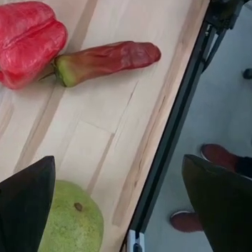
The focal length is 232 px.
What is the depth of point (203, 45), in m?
0.301
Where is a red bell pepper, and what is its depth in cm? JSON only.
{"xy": [16, 41], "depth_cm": 19.6}
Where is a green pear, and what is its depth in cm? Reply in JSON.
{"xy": [73, 220], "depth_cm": 19.3}
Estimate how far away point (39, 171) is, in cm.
8.6
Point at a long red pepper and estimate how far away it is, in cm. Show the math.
Position in the image: (106, 59)
Opposite edges: (103, 45), (110, 74)
Span in pixels = sqrt((110 - 103)**2 + (74 - 45)**2) = 30 px
Real span ~ 3.1 cm
Distance from the camera = focal length * real span / span in pixels = 232 * 3.1 / 30 = 24.0 cm
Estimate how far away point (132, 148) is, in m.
0.275
